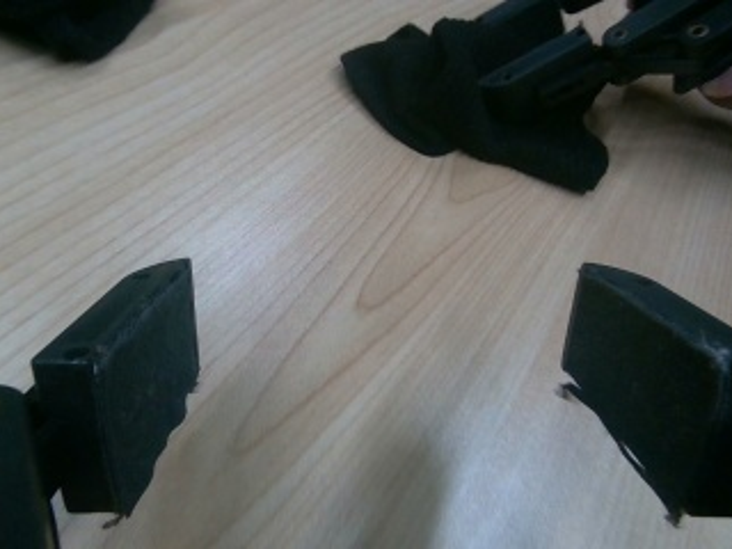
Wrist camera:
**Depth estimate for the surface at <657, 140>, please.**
234 mm.

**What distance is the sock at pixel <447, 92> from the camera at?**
181 mm.

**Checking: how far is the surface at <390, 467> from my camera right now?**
I'd estimate 113 mm.

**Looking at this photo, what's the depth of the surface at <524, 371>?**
Somewhere near 138 mm.

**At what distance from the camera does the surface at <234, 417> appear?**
Roughly 110 mm.

